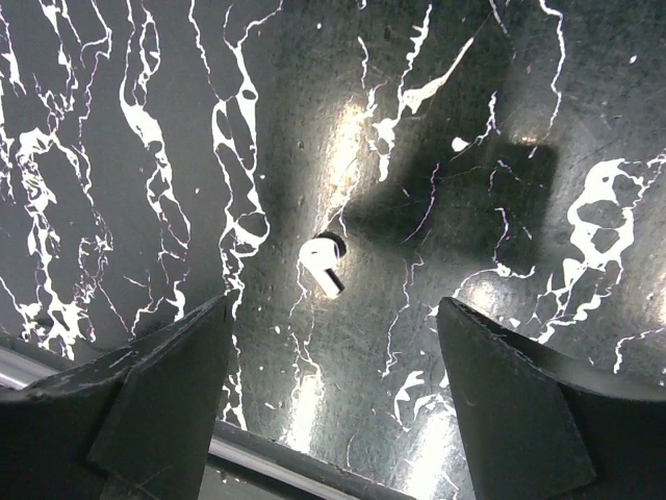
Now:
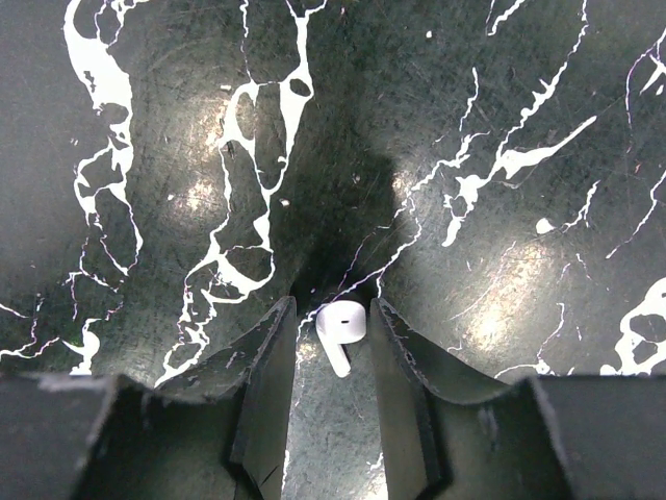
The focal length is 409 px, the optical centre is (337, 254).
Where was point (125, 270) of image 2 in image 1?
[185, 245]
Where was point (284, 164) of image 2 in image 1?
[254, 149]
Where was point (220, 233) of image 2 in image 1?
[230, 208]
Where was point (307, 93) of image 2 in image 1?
[254, 97]
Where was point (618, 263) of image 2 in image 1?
[543, 159]
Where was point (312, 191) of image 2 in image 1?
[277, 163]
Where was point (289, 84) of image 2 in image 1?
[242, 95]
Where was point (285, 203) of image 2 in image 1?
[263, 177]
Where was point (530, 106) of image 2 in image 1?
[412, 50]
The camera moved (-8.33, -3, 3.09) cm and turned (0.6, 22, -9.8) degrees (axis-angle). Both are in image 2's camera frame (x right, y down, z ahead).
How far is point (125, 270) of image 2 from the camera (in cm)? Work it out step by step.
In image 1: (185, 245)
Lens distortion: small
Without the rotation = (185, 245) rotated by (-0.6, -22, 9.8) degrees = (-30, 199)
Parallax in x = -30 - 125 = -155 px
Pixels from centre = -30 - 337 = -367 px
Depth = (focal length * move right - pixels from centre * move ahead) / parallax = (409 * (-8.33) - (-367) * 3.09) / (-155) = (-3406.97 - (-1134.03)) / (-155) = -2272.94 / (-155) = 14.7 cm
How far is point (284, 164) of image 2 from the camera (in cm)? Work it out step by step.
In image 1: (254, 149)
Lens distortion: small
Without the rotation = (254, 149) rotated by (-0.6, -22, 9.8) degrees = (92, 107)
Parallax in x = 92 - 284 = -192 px
Pixels from centre = 92 - 337 = -245 px
Depth = (focal length * move right - pixels from centre * move ahead) / parallax = (409 * (-8.33) - (-245) * 3.09) / (-192) = (-3406.97 - (-757.05)) / (-192) = -2649.92 / (-192) = 13.8 cm
